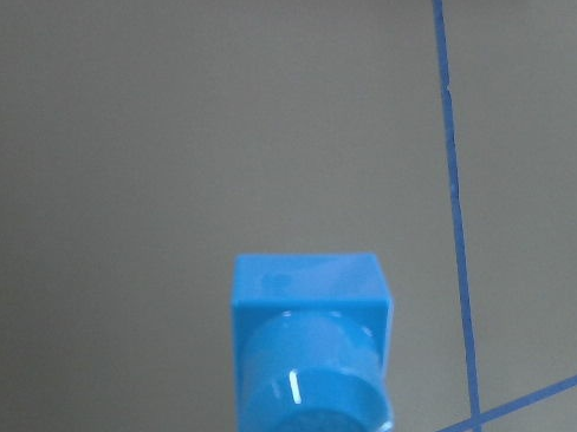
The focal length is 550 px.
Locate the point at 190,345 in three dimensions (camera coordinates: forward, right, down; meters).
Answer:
(0.382, -0.069, 0.091)

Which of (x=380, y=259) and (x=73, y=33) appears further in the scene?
(x=380, y=259)

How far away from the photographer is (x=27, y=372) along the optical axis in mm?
339

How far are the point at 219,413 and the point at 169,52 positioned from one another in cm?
25.6

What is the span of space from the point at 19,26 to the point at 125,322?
19.7cm

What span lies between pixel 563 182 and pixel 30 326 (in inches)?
18.41

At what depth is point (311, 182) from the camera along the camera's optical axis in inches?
16.31

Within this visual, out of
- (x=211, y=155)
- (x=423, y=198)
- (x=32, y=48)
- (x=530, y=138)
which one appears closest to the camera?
(x=32, y=48)

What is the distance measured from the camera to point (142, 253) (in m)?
0.365

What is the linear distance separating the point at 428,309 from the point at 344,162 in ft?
0.484

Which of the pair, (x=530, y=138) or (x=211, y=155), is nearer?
(x=211, y=155)

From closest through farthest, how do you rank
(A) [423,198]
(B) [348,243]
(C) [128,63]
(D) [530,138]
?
(C) [128,63] < (B) [348,243] < (A) [423,198] < (D) [530,138]

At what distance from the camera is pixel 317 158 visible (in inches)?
16.36

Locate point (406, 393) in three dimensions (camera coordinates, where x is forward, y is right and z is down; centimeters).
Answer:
(46.3, 9.8, 14.9)

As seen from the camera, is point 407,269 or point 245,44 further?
point 407,269

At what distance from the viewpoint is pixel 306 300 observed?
0.429 feet

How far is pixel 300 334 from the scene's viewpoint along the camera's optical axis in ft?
0.410

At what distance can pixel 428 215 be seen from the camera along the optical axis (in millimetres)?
461

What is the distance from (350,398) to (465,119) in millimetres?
400

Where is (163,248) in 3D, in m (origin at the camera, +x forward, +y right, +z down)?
(0.371, -0.085, 0.022)

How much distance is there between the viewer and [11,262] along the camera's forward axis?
33.1 centimetres

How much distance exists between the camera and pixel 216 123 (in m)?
0.381

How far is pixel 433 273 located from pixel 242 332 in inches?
14.09
